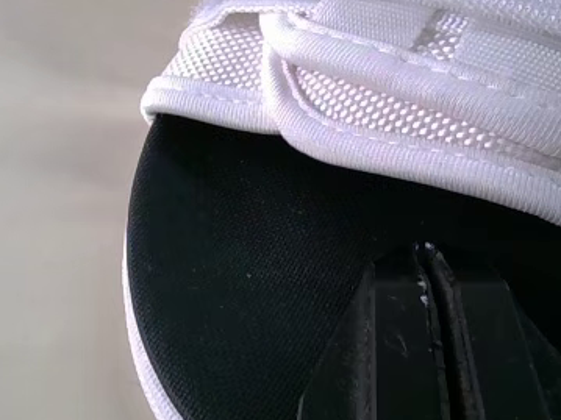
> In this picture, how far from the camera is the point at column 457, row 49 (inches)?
Looks like 3.1 inches.
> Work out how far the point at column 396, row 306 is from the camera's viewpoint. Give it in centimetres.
The point at column 396, row 306 sits about 6.7 centimetres away.
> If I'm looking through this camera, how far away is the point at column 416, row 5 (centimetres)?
8.1 centimetres, roughly.
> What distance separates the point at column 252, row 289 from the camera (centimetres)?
Roughly 9.9 centimetres.
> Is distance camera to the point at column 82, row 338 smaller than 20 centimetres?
yes
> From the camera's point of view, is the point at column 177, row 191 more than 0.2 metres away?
no
